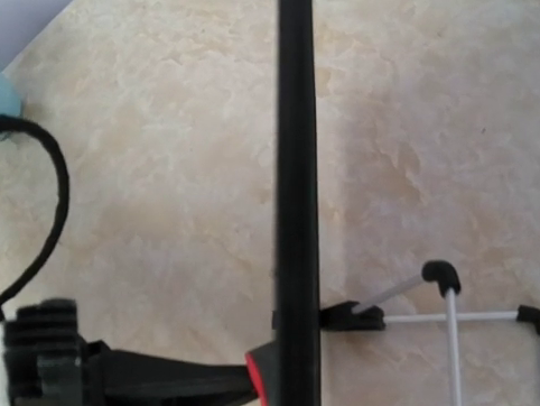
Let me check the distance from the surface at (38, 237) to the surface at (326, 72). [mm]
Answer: Roughly 300 mm in a straight line.
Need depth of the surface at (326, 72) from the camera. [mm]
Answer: Estimated at 476 mm.
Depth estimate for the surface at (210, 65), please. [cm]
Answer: Maybe 52.2 cm.
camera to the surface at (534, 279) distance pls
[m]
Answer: Estimated at 0.356 m.
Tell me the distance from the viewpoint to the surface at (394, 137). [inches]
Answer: Approximately 17.0 in.
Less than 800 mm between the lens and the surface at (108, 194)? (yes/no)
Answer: yes
